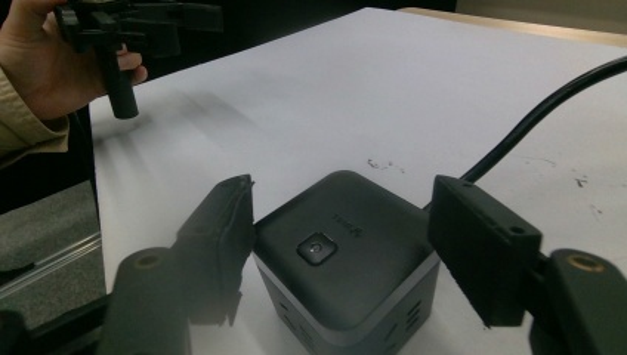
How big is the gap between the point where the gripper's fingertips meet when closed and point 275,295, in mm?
55

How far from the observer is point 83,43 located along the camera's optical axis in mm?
227

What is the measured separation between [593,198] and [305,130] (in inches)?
8.18

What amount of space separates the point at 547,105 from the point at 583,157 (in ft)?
0.272

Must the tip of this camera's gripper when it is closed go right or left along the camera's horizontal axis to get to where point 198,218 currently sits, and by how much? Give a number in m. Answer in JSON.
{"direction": "left", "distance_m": 0.037}

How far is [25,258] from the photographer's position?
1.308 meters

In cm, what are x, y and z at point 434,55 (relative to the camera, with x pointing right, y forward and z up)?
(14.2, 37.7, 14.3)

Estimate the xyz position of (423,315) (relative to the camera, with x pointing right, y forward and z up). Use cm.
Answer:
(4.8, 13.9, -6.0)

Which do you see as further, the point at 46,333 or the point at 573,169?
the point at 573,169

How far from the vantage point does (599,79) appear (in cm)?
15.2

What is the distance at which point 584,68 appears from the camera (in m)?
0.299

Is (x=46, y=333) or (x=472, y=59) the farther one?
(x=472, y=59)

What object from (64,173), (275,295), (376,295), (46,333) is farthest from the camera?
(64,173)

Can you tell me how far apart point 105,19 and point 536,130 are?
331 mm

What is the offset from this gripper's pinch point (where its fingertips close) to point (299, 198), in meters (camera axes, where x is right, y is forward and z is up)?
(-0.015, 0.027, -0.003)

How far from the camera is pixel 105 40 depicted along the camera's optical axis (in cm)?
23.1

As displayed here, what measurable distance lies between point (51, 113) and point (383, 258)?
13.45 inches

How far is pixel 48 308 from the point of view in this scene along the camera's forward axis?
3.614 feet

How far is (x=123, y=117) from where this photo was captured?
1.069 feet

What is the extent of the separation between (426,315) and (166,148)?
26.9 cm

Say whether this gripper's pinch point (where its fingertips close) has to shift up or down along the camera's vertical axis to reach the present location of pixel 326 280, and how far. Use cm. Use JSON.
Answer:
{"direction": "down", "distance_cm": 2.8}

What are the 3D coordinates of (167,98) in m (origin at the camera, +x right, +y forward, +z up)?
(-0.184, 0.405, 0.100)

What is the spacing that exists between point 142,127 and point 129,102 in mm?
38

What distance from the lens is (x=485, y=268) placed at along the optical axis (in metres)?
0.073

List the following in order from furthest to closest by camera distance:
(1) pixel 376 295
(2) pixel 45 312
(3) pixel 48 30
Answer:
(2) pixel 45 312
(3) pixel 48 30
(1) pixel 376 295

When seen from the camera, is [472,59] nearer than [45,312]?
Yes

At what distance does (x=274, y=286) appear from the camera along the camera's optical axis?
12.7 cm
